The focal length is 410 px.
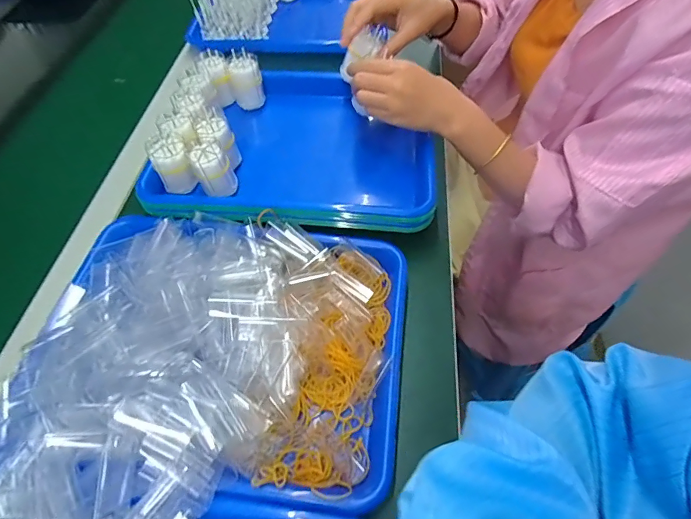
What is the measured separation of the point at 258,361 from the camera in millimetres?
332

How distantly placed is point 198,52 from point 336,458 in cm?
65.5

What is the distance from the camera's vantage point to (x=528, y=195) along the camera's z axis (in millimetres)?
466

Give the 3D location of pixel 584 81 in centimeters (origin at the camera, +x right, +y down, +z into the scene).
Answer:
(25.5, -19.0, 43.9)

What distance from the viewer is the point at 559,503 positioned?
213 millimetres

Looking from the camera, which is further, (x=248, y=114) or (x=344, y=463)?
(x=248, y=114)

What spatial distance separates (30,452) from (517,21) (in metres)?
0.699

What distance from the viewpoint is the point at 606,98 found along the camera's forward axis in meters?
0.410

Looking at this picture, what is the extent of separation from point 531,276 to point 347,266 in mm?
371

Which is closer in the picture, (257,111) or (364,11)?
(364,11)

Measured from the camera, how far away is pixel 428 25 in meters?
0.532

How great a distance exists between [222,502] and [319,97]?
498mm

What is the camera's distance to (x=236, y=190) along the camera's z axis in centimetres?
47.8

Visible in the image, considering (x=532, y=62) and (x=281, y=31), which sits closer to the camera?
(x=532, y=62)

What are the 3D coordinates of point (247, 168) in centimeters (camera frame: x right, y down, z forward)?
(-12.2, -11.3, 51.1)

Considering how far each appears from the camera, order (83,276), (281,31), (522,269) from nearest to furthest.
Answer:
(83,276) → (522,269) → (281,31)

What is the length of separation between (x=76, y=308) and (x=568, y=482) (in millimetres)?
395

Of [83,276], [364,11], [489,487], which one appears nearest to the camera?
[489,487]

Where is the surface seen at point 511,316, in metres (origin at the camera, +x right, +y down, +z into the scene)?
(0.300, 0.104, 0.744)

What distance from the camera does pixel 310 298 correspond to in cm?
38.9

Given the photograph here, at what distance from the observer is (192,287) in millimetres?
363

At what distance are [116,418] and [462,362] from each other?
34.96 inches

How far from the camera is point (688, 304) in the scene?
1.627 m
